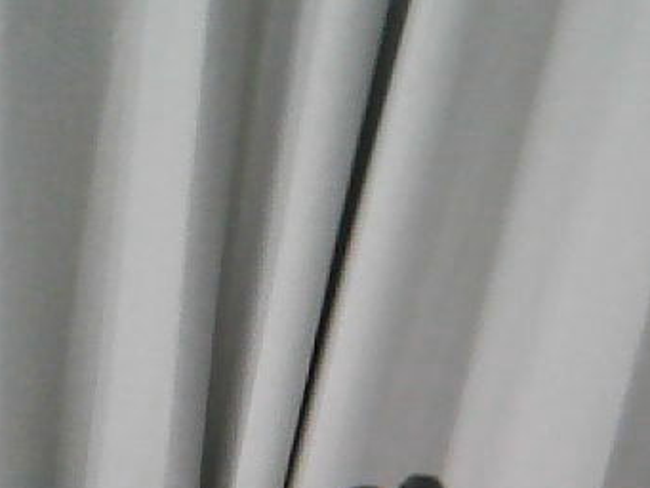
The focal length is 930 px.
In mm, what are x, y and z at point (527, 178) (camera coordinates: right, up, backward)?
(141, 46, -644)

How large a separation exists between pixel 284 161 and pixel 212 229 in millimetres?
70

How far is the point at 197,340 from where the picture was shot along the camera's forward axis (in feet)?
2.213

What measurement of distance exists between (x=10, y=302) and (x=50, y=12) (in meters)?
0.203

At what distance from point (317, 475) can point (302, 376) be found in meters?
0.076

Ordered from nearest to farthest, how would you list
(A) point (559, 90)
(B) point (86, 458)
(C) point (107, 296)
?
(A) point (559, 90)
(C) point (107, 296)
(B) point (86, 458)

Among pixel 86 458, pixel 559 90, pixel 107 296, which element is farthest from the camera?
pixel 86 458

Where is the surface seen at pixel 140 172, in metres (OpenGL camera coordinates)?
(-0.125, 0.048, -0.653)

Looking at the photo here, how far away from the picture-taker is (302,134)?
2.048 ft

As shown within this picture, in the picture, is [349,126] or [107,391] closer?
[349,126]

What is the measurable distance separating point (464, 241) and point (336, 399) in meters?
0.146

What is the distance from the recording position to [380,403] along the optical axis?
0.681 meters

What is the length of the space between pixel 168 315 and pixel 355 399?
14.5 centimetres

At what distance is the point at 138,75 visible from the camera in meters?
0.641

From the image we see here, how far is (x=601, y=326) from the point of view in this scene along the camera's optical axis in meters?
0.640

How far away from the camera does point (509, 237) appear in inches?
25.94

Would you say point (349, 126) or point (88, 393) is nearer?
point (349, 126)

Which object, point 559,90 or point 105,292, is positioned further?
point 105,292

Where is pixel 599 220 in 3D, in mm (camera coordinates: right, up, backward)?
(187, 17, -627)

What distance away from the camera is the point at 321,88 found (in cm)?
61.0

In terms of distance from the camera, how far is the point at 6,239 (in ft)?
2.205

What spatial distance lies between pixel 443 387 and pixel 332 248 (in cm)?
14.3

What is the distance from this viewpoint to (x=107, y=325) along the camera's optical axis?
2.277 feet
